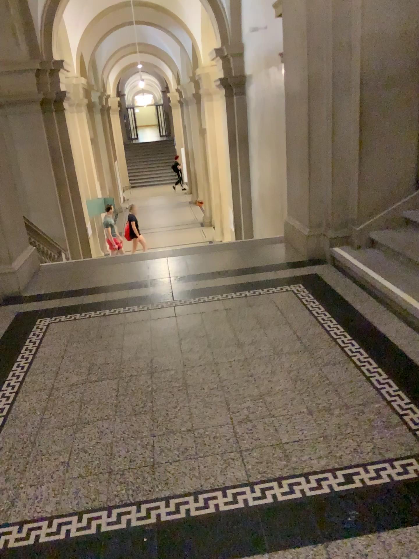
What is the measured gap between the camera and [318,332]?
10.4 feet

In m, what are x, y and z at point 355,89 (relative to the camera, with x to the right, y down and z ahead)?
(1.25, -1.56, 3.95)

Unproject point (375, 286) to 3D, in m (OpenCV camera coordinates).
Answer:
(1.28, 0.10, 3.56)

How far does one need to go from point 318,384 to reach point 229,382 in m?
0.51

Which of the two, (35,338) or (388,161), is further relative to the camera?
(388,161)

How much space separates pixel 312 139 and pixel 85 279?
2604 millimetres

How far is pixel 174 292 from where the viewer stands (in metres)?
4.14

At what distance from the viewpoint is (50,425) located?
245 centimetres

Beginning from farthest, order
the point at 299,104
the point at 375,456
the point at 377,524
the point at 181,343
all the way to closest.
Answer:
the point at 299,104 > the point at 181,343 > the point at 375,456 > the point at 377,524

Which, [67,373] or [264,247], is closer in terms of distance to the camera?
[67,373]

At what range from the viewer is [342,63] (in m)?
3.97

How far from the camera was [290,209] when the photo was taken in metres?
4.79

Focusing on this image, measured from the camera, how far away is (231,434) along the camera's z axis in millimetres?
2266

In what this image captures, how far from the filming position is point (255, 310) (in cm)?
363

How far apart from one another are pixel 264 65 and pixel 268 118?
0.54 m

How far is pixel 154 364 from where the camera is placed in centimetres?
298

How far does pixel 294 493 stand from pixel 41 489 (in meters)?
1.09

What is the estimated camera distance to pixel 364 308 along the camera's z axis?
3.46m

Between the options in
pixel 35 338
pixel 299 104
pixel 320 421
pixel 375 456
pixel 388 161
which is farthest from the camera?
pixel 299 104

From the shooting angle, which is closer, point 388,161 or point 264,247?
point 388,161

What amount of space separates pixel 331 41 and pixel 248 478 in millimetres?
3600

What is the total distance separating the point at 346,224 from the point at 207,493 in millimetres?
3171

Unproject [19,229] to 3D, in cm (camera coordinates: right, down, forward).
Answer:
(-193, -45, 474)
